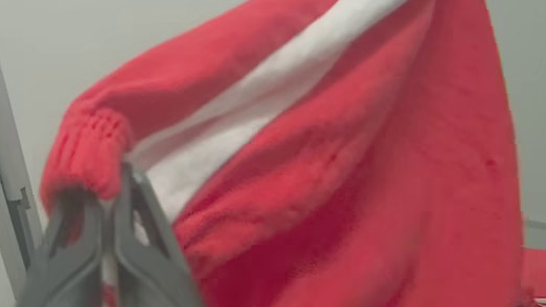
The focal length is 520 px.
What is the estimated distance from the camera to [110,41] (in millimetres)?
780

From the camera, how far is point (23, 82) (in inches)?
26.26

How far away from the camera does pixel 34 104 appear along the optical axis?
0.682 m

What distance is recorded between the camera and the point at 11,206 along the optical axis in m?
0.664

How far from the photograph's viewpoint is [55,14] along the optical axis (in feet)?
2.287

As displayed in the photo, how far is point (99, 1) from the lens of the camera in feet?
2.485

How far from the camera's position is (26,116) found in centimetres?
67.5

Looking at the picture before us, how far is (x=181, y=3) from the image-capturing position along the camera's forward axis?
892mm

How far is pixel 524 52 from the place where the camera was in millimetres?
1055
